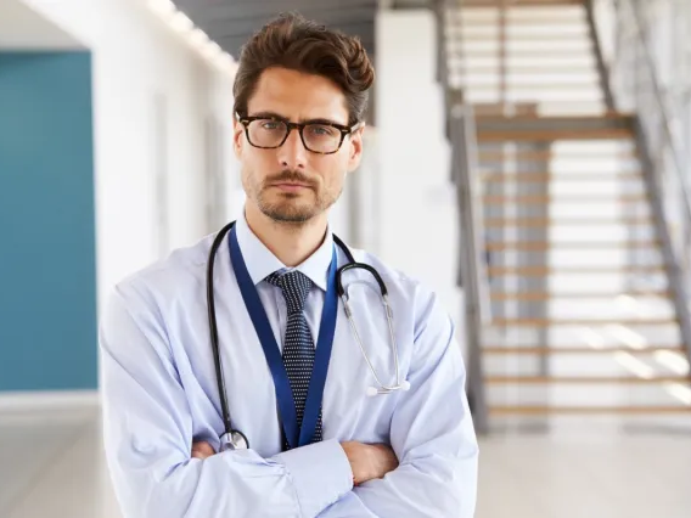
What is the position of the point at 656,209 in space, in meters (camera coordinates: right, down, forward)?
(2.52, -0.40, 8.00)

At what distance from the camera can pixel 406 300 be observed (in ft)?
6.69

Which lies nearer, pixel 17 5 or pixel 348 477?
pixel 348 477

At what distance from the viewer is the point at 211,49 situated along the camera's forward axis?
12606 millimetres

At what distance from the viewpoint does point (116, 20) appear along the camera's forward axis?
27.3 feet

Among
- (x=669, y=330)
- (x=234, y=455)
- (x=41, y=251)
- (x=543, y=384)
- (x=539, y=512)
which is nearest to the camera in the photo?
(x=234, y=455)

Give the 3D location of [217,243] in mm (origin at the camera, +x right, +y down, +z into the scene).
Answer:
(-260, -31, 1986)

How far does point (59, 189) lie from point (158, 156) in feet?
9.74

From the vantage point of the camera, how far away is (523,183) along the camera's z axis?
34.8 feet

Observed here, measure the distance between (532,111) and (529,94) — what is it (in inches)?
52.7

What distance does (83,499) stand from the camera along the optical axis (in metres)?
5.14

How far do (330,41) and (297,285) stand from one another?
0.48m

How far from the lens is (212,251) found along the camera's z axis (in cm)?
196

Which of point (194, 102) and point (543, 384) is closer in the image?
point (543, 384)

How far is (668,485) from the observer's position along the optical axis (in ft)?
18.1

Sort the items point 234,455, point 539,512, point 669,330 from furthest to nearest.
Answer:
point 669,330
point 539,512
point 234,455

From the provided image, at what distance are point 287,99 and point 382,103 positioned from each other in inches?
402

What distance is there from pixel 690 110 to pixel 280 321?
35.8ft

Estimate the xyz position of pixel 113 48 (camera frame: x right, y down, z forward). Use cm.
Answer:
(-195, -178, 823)

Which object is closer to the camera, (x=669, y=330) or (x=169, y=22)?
(x=169, y=22)

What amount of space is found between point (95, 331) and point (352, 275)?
19.4ft

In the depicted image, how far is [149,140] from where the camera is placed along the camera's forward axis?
31.7 feet

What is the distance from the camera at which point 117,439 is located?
71.6 inches
